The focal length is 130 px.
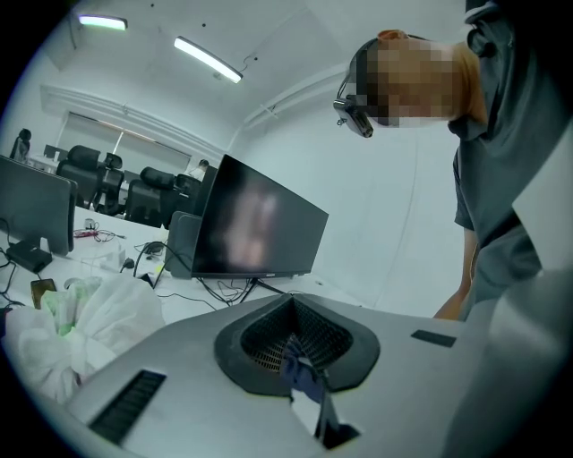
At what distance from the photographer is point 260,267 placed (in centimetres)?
51.1

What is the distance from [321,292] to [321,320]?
0.85 metres

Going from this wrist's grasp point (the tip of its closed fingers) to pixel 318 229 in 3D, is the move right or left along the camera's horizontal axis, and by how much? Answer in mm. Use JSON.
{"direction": "right", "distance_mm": 147}

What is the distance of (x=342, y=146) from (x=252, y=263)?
4.680 feet

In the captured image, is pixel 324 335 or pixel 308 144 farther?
pixel 308 144

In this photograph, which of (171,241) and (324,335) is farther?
(171,241)

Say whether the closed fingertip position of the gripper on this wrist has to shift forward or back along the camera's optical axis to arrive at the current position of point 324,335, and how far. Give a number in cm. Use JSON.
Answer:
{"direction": "back", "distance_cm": 4.1}

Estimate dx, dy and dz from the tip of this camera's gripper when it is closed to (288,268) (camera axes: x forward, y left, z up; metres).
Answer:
(0.525, 0.011, -0.139)

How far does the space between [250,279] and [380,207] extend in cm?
100.7

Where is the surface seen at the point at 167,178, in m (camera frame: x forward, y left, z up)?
(1.029, 1.209, 0.506)

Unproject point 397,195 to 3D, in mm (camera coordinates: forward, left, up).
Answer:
(827, -803, 250)

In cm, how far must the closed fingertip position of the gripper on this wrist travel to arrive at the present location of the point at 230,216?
33.7

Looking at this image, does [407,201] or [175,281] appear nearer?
[175,281]

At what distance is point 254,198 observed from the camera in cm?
41.7

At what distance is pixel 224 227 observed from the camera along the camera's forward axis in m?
0.37

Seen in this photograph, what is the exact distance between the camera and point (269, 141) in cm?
221.6

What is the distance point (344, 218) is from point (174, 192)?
65.23 inches

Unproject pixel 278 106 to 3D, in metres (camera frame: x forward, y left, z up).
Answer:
(1.802, 0.177, 2.055)

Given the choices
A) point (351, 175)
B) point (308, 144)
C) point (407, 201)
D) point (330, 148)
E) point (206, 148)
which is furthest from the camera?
point (206, 148)

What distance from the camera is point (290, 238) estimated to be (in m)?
0.58

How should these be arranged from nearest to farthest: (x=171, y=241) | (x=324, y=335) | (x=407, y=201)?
(x=324, y=335) → (x=171, y=241) → (x=407, y=201)

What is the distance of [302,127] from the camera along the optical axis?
5.690ft

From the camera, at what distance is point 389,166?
0.89 metres

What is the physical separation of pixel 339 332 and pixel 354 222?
108.3 cm

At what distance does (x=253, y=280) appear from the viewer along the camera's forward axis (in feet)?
2.00

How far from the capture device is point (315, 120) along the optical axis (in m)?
1.58

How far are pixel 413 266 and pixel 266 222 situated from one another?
3.116ft
